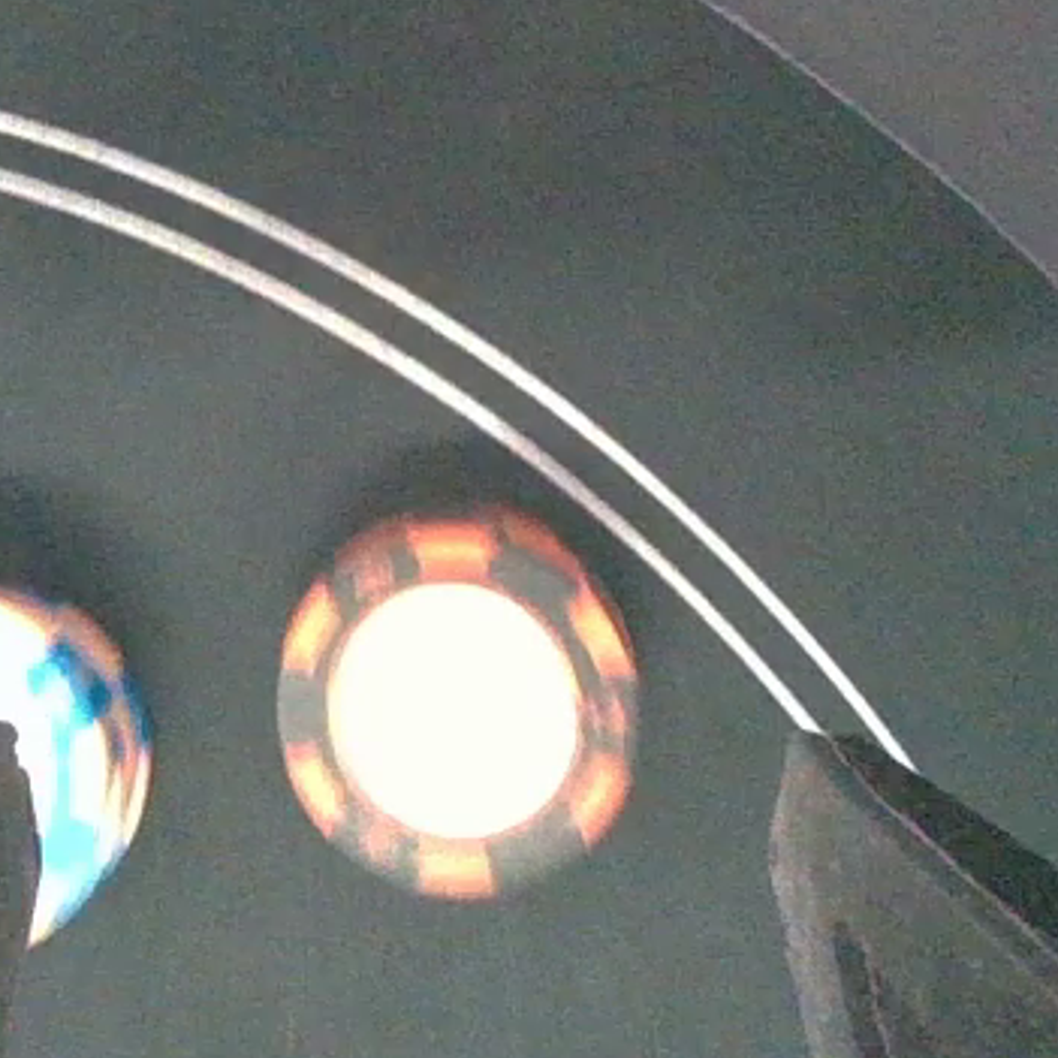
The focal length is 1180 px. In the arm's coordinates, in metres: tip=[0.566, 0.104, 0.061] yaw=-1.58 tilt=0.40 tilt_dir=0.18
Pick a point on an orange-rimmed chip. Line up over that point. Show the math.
Orange-rimmed chip: pixel (459, 679)
Where the gripper would land: (426, 671)
Gap right in the picture ≈ 0.004 m
Gap up in the picture ≈ -0.001 m
Picture right, in the arm's axes = (cos(yaw), sin(yaw)) = (cos(-1.58), sin(-1.58)) = (-0.009, -1.000)
Picture up, in the arm's axes = (-sin(yaw), cos(yaw)) = (1.000, -0.009)
Move = gap right × picture right + gap up × picture up = 0.004 × (-0.009, -1.000) + (-0.001) × (1.000, -0.009) = (-0.001, -0.004) m
Goal = tip + move = (0.566, 0.104) + (-0.001, -0.004) = (0.565, 0.100) m
Length of the move = √((-0.001)² + (-0.004)²) = 0.004 m
Lined up before moving (within 0.02 m)? 0.004 < 0.02, so yes
